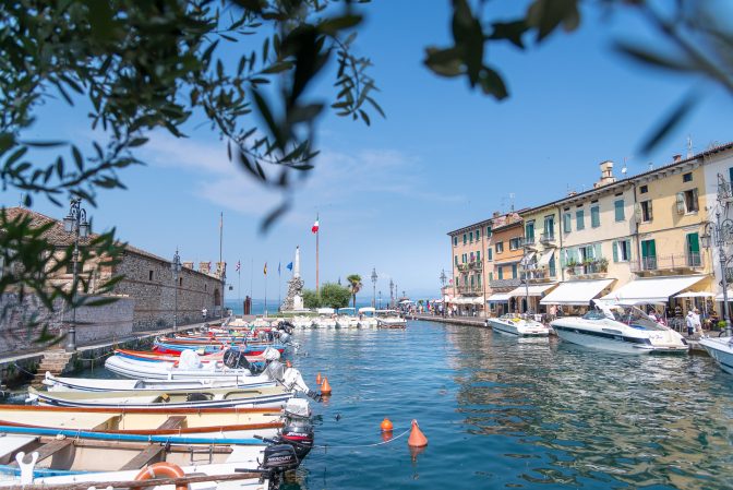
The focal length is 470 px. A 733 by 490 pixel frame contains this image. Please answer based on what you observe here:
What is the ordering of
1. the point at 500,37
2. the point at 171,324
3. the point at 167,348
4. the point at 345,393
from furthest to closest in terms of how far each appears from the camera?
the point at 171,324, the point at 167,348, the point at 345,393, the point at 500,37

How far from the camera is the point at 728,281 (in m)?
24.8

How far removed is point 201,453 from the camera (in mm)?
8359

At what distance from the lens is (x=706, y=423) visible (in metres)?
11.6

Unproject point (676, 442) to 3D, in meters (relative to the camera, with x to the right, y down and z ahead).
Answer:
(6.79, 4.32, 10.34)

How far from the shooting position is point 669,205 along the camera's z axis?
29.1 metres

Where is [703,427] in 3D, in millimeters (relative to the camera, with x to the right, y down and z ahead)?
(8096, 4382, 11359)

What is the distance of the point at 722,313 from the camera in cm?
2600

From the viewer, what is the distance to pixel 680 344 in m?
22.7

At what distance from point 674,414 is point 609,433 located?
2949mm

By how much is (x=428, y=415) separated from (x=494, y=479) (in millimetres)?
4528

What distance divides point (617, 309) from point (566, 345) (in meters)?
4.67

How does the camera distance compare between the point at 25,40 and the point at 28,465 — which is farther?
the point at 28,465

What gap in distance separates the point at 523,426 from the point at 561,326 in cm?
1884

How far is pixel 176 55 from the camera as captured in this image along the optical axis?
1.77 meters

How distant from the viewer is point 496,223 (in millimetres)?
50812

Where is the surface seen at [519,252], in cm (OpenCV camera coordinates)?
(1498, 75, 4616)

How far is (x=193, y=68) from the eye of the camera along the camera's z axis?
4.56ft

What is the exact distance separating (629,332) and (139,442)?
23.3 metres

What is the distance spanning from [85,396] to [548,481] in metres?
11.1

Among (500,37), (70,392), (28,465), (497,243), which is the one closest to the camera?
(500,37)

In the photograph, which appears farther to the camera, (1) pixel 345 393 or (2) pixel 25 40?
(1) pixel 345 393

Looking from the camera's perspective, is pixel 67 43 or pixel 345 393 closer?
pixel 67 43
